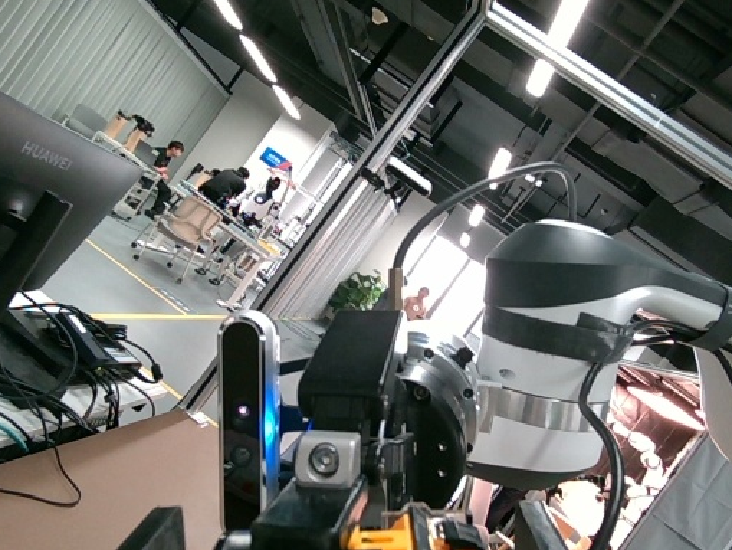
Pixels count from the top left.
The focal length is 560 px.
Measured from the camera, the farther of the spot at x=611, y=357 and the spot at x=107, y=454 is the spot at x=107, y=454.
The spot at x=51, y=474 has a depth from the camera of 84 centimeters.
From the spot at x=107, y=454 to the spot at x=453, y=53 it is 113 centimeters.
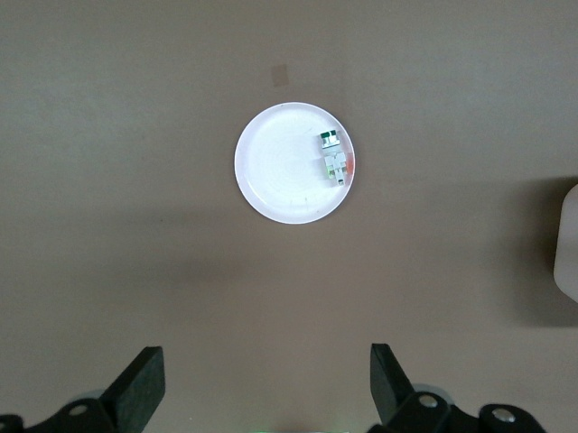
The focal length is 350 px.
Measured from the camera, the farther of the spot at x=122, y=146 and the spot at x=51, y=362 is the spot at x=51, y=362.
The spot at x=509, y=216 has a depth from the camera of 56 centimeters.
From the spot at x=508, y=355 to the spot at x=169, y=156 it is 67 centimeters.
